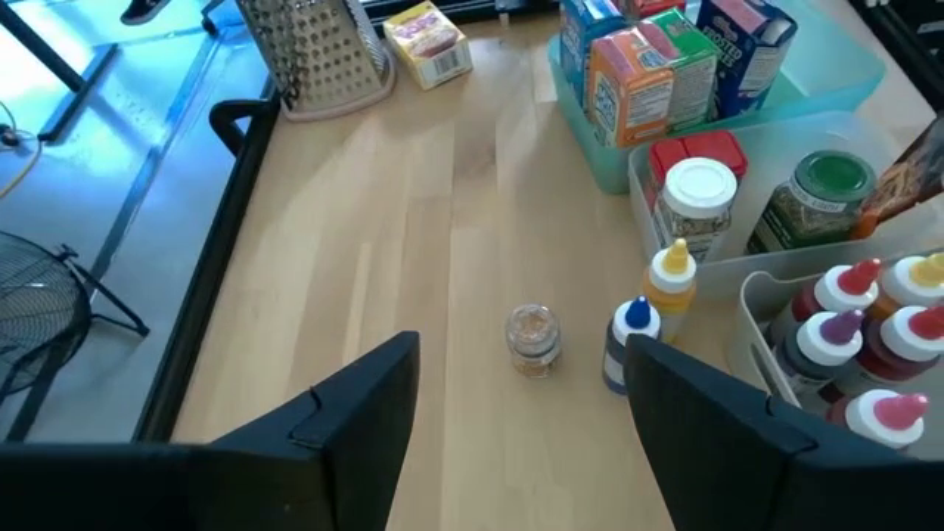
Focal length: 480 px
### Does the width of the tiny jar at pixel x=533, y=329 fall short of 2 centimetres? Yes or no?
No

### Please state how far the tiny jar at pixel x=533, y=329 has to travel left/right, up/down and forward/back, in directions relative to the camera, to get to the blue-capped bottle at pixel x=634, y=319.
Right 5.4 centimetres, then up 1.3 centimetres, then back 5.8 centimetres

### Should the yellow bottle at pixel x=670, y=272 go left or right if it is to be horizontally centred in this photo?
Left

